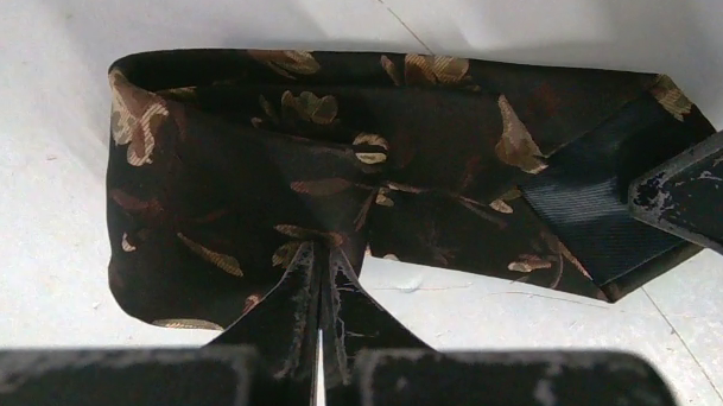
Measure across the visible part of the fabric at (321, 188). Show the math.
True size ≈ 16.1 cm
Endpoints: (107, 188), (626, 188)
Size in the image = 626 − 107 = 519 px
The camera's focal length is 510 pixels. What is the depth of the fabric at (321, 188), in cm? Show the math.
Depth = focal length × true size / size in the image = 510 × 16.1 / 519 = 15.8 cm
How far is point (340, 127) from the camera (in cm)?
17.3
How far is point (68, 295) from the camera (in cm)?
21.9
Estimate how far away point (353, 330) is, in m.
0.08
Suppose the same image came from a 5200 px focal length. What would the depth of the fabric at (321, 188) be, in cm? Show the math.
Depth = focal length × true size / size in the image = 5200 × 16.1 / 519 = 161.3 cm
